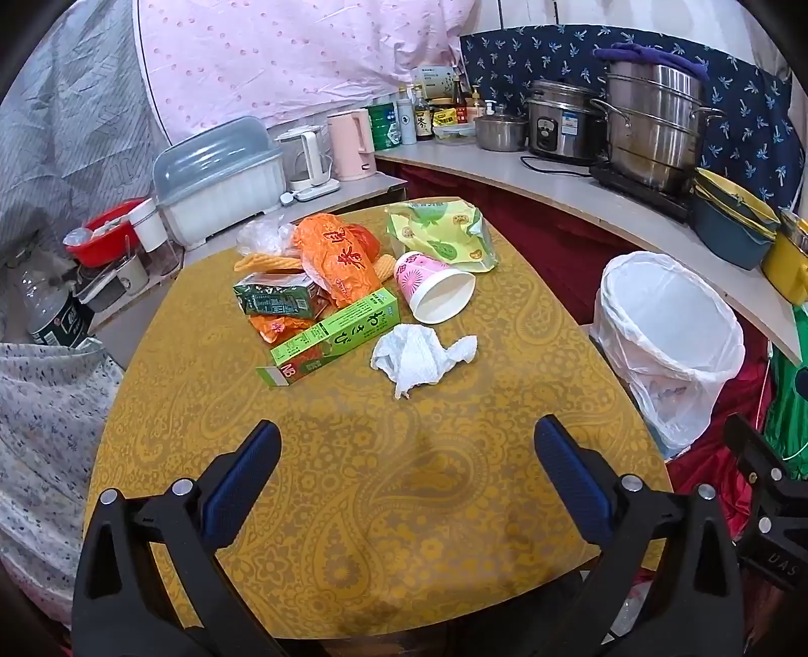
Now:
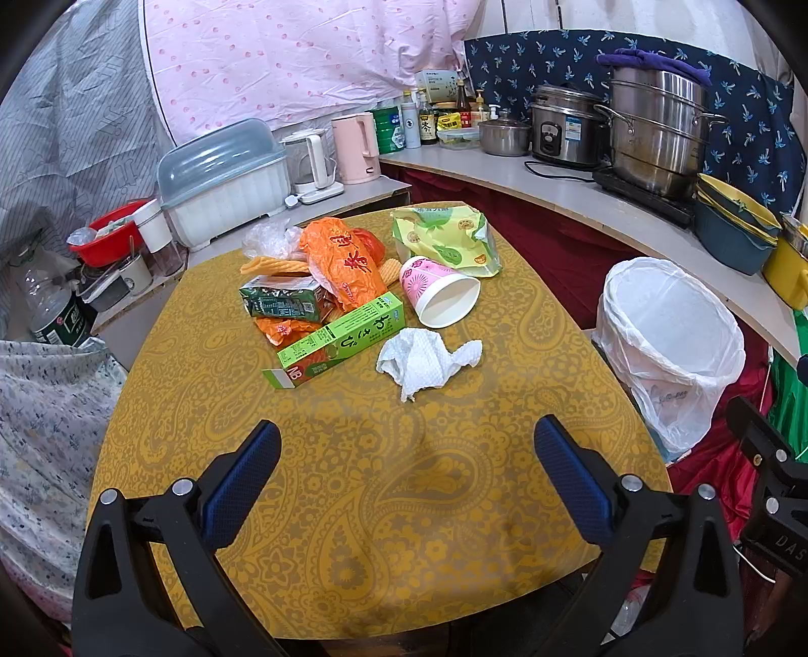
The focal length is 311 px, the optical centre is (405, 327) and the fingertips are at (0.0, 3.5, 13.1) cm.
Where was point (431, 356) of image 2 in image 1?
[426, 352]
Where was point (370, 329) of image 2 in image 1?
[364, 325]
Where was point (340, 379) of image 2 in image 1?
[334, 376]
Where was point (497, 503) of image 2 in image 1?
[493, 501]
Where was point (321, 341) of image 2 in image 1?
[315, 338]
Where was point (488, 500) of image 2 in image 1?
[484, 497]
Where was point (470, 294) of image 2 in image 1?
[466, 290]
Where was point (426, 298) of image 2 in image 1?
[421, 294]
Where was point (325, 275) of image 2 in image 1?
[319, 271]
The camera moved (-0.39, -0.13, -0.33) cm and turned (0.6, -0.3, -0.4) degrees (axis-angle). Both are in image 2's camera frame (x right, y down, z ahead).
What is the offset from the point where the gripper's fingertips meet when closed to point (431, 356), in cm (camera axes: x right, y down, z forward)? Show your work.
Same point in image 1: (426, 352)
Lens distortion: small
Corrected for the turn = (426, 352) rotated by (-0.6, 0.3, 0.4) degrees = (427, 355)
Disparity in x = 427 − 431 = -4 px, too small to triangulate
Depth by eye ≈ 30.0 cm
Right of the camera = (x − centre x) × depth / focal length = (431 − 405) × 30.0 / 311 = 2.5 cm
Down from the camera = (y − centre y) × depth / focal length = (356 − 327) × 30.0 / 311 = 2.8 cm
From the fingertips = (right, down, depth) − fingertips = (2.5, 2.8, 30.0) − (0.0, 3.5, 13.1) = (2.5, -0.7, 16.9) cm
Would the fingertips close on that exact spot? no
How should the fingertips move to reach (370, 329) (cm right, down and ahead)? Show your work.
Same point in image 1: (364, 325)
Lens distortion: small
Corrected for the turn = (364, 325) rotated by (-0.6, 0.3, 0.4) degrees = (366, 328)
Disparity in x = 366 − 370 = -4 px, too small to triangulate
Depth by eye ≈ 33.9 cm
Right of the camera = (x − centre x) × depth / focal length = (370 − 405) × 33.9 / 311 = -3.8 cm
Down from the camera = (y − centre y) × depth / focal length = (329 − 327) × 33.9 / 311 = 0.2 cm
From the fingertips = (right, down, depth) − fingertips = (-3.8, 0.2, 33.9) − (0.0, 3.5, 13.1) = (-3.8, -3.3, 20.8) cm
Would the fingertips close on that exact spot? no
